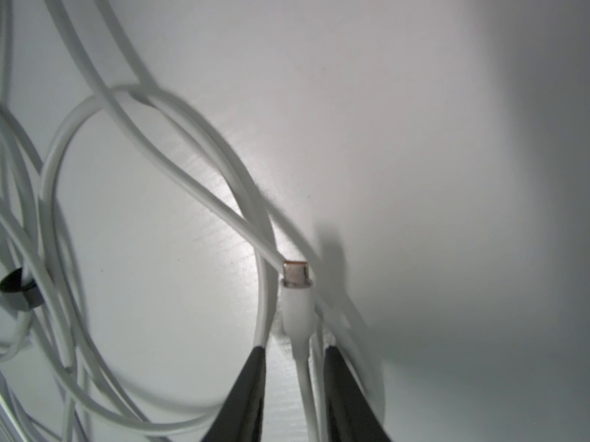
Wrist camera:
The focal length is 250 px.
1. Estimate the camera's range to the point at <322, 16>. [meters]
0.074 m
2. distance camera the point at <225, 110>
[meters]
0.088 m
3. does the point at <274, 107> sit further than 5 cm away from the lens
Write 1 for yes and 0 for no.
1
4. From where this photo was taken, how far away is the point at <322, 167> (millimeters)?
84 mm
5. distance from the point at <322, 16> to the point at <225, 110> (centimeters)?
4.1 cm
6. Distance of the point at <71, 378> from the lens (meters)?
0.133 m
